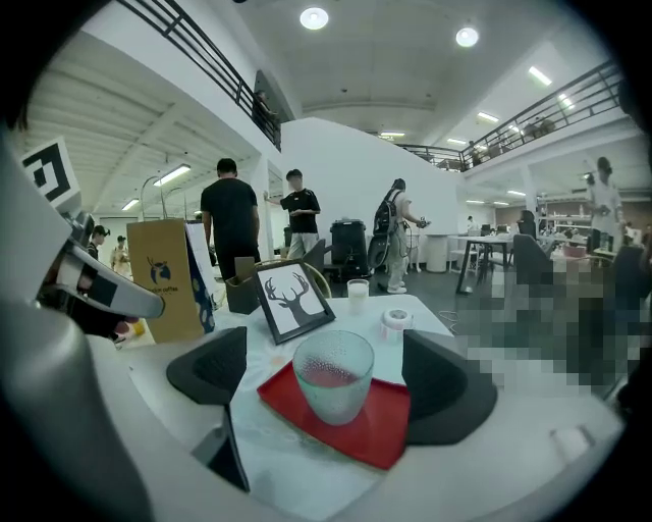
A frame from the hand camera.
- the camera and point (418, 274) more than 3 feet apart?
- Yes.
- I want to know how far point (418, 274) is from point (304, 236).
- 6.5 feet.
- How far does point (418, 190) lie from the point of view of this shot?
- 8.4 feet.
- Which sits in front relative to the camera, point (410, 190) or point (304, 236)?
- Point (304, 236).
